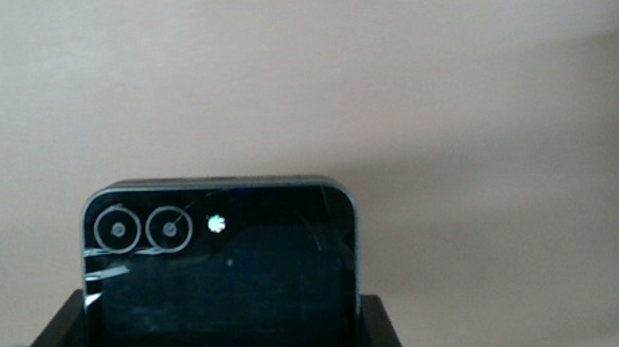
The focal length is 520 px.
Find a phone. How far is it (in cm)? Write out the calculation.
Pixel: (222, 280)
Edges: (85, 311), (358, 311)
Size in the image = 358 − 85 = 273 px
Physical size ≈ 7.2 cm
Depth = focal length × physical size / size in the image = 520 × 7.2 / 273 = 13.7 cm
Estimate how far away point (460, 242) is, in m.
0.36
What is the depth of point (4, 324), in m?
0.36
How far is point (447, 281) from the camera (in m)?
0.36
